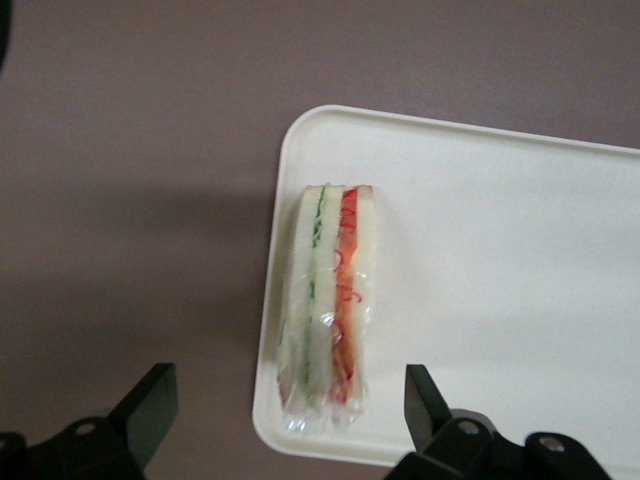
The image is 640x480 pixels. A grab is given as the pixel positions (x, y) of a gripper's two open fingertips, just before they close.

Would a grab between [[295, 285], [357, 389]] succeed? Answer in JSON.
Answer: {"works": false, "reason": "finger_hits_object"}

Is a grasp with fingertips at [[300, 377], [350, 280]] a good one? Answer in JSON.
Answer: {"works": false, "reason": "finger_hits_object"}

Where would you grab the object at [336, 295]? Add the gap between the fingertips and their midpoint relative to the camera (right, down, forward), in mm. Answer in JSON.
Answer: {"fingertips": [[267, 319], [381, 341]], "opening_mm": 65, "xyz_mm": [1, 48, 218]}

